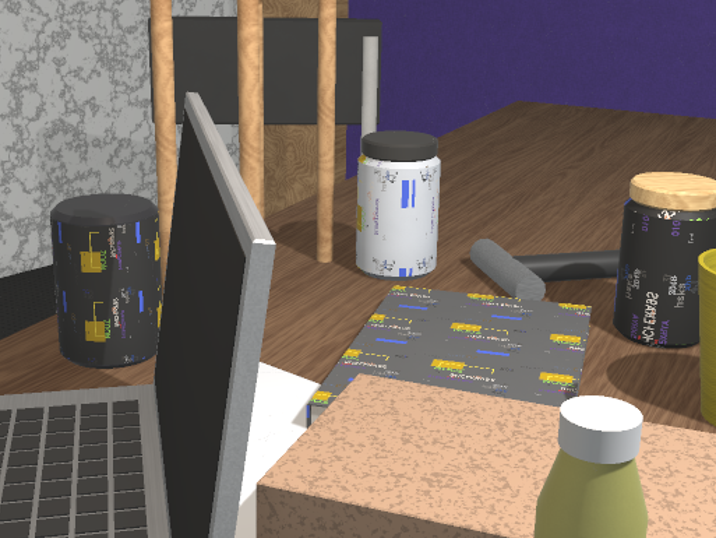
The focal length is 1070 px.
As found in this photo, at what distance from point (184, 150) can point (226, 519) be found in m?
0.285

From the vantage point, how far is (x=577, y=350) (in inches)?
29.81

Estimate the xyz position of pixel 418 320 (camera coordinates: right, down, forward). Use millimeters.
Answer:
(45, 39, 806)

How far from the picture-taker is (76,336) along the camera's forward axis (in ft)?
2.450

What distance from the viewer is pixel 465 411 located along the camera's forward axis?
580mm

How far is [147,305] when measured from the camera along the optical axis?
753 millimetres

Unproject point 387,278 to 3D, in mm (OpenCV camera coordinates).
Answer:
(26, 9, 946)

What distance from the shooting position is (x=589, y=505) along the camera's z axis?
1.279 ft

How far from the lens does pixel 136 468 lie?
23.37 inches

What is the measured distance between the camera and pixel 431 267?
3.140 feet

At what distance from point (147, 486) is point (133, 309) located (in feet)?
0.638

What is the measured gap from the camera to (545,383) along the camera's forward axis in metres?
0.702

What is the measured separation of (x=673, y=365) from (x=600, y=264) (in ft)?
0.604
